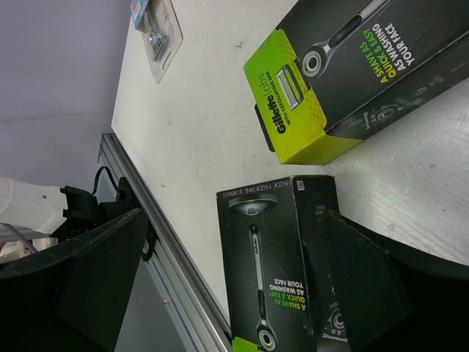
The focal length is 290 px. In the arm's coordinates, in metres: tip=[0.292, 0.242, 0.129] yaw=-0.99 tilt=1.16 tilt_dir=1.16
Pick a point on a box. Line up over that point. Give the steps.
Box: pixel (346, 66)
Spot straight below the gripper: (353, 200)
Gap right in the picture ≈ 0.025 m, after correcting for the viewing angle (in raw pixels, the point is left of the landing spot)
Gap up in the picture ≈ 0.086 m
Picture right, in the arm's axes = (cos(yaw), sin(yaw)) = (cos(-0.99), sin(-0.99)) = (0.549, -0.836)
Picture up, in the arm's axes = (-sin(yaw), cos(yaw)) = (0.836, 0.549)
Move = gap right × picture right + gap up × picture up = 0.025 × (0.549, -0.836) + 0.086 × (0.836, 0.549) = (0.086, 0.026) m
New position = tip + move = (0.292, 0.242) + (0.086, 0.026) = (0.378, 0.268) m
Length of the move = √(0.086² + 0.026²) = 0.090 m
Lined up before moving (within 0.02 m)? 0.090 ≥ 0.02, so no
